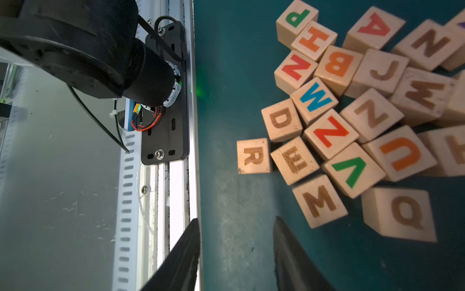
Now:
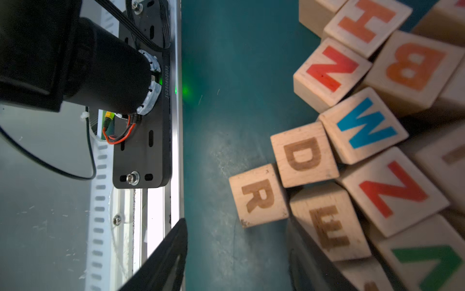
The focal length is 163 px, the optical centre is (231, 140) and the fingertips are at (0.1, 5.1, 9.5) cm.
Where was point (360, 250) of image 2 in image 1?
[314, 166]
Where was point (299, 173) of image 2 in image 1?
[279, 129]
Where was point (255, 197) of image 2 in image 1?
[251, 156]
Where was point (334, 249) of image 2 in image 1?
[300, 171]
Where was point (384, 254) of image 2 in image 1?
[327, 168]
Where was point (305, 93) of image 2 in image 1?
[282, 83]
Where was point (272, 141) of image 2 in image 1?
[262, 113]
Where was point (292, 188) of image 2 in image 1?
[275, 143]
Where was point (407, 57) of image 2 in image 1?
[336, 59]
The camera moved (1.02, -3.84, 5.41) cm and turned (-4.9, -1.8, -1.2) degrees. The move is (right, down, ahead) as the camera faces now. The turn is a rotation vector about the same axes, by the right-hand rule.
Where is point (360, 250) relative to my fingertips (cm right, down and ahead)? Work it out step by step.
Same point in image 1: (314, 166)
Lens distortion: small
With the camera's turn undone = (314, 166) rotated by (4.9, 1.8, 1.2) degrees = (319, 154)
Parallax in y = 154 − 250 = -96 px
Pixels from centre = 154 − 140 = 14 px
Depth = (focal length × move down − pixels from centre × move ahead) / parallax = (163 × (-3.84) − 14 × 5.41) / (-96) = (-625.92 − 75.74) / (-96) = -701.66 / (-96) = 7.3 cm
Right of the camera ≈ 5.8 cm
Down from the camera ≈ 4.6 cm
From the fingertips = (right, down, depth) − fingertips = (5.8, 4.6, 7.3) − (0.1, 5.1, 9.5) = (5.7, -0.5, -2.2) cm
If I closed now, would that point be between the fingertips? no
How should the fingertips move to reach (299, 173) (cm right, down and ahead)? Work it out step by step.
Same point in image 1: (279, 129)
Lens distortion: small
With the camera's turn undone = (279, 129) rotated by (4.9, 1.8, 1.2) degrees = (285, 116)
Parallax in y = 116 − 173 = -57 px
Pixels from centre = 116 − 140 = -24 px
Depth = (focal length × move down − pixels from centre × move ahead) / parallax = (163 × (-3.84) − (-24) × 5.41) / (-57) = (-625.92 − (-129.84)) / (-57) = -496.08 / (-57) = 8.7 cm
Right of the camera ≈ 3.7 cm
Down from the camera ≈ 1.6 cm
From the fingertips = (right, down, depth) − fingertips = (3.7, 1.6, 8.7) − (0.1, 5.1, 9.5) = (3.6, -3.5, -0.8) cm
If I closed now, would that point be between the fingertips? no
